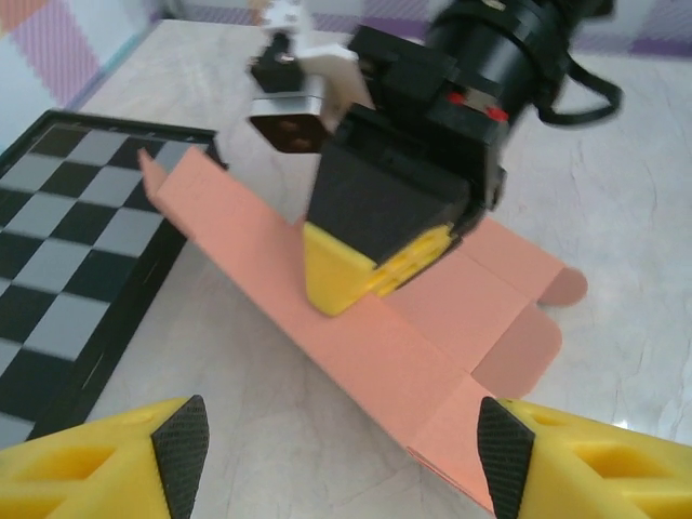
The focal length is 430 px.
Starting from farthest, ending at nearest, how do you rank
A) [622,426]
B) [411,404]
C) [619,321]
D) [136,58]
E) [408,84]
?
[136,58] > [619,321] > [622,426] > [411,404] > [408,84]

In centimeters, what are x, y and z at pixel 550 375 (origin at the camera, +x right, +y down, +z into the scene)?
(14.0, 7.6, 27.9)

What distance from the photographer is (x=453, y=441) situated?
6.30 inches

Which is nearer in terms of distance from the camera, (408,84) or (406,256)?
(408,84)

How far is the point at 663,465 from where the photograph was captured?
6.2 centimetres

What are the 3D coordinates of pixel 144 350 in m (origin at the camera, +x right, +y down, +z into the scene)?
(-0.141, 0.065, 0.304)

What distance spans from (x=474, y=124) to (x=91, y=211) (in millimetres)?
306

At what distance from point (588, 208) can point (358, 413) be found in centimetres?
26.0

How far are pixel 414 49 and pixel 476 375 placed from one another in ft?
0.687

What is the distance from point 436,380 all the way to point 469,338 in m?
0.138

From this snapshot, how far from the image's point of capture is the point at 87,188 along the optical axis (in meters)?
0.344

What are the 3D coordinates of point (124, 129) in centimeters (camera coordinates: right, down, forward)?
(-19.7, -12.1, 38.6)

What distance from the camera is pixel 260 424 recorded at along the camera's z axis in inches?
10.67

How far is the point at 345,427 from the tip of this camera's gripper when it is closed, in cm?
18.8

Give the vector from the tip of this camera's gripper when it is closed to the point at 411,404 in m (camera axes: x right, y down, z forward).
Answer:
(0.027, 0.021, 0.073)

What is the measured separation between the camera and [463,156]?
15.3 centimetres

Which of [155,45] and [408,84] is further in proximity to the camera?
[155,45]

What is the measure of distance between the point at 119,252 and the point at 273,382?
0.145 m

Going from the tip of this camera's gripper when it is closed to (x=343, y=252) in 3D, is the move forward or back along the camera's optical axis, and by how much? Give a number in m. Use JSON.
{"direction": "forward", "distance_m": 0.071}

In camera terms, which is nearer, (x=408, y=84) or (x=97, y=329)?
(x=408, y=84)

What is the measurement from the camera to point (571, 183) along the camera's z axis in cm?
37.5

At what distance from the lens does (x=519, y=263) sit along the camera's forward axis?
32.2cm

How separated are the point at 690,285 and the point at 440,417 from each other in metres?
0.270

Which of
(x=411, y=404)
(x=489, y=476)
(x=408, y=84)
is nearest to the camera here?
(x=489, y=476)

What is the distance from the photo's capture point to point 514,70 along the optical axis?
165 millimetres

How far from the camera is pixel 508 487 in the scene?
7.9 cm

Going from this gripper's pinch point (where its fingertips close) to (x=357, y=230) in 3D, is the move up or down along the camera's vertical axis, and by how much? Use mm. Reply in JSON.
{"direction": "up", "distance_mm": 47}
